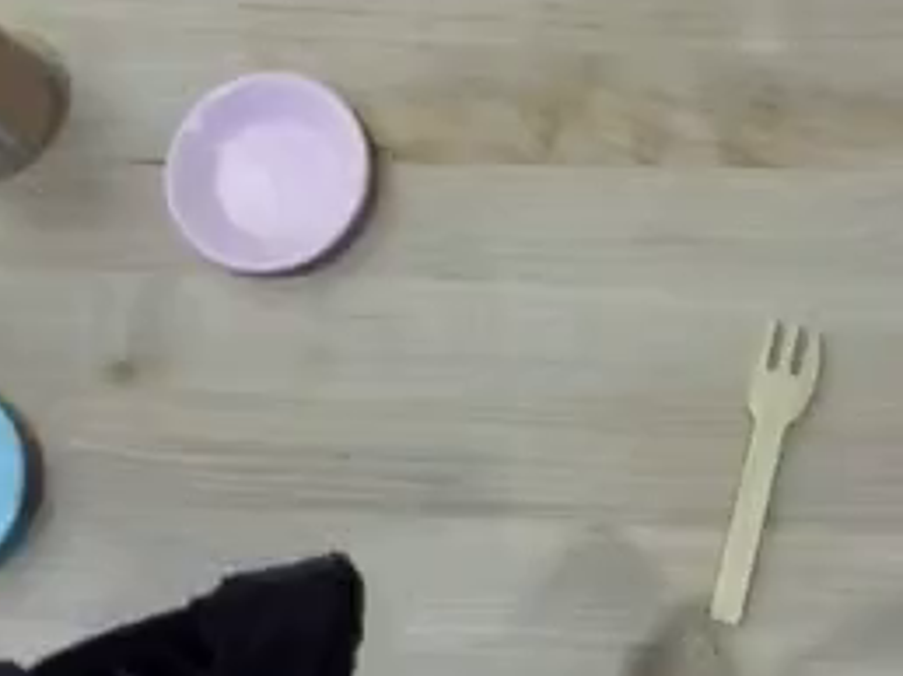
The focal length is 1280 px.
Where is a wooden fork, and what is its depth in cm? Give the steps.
Position in the image: (757, 460)
Endpoints: (709, 616), (799, 328)
Size in the image = √((799 - 709)² + (616 - 328)²) = 302 px
Actual size ≈ 11.0 cm
Distance = focal length · actual size / size in the image = 1280 · 11.0 / 302 = 46.6 cm
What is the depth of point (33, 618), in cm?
48.1
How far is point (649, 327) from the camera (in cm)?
47.6
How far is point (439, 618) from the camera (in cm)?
46.8
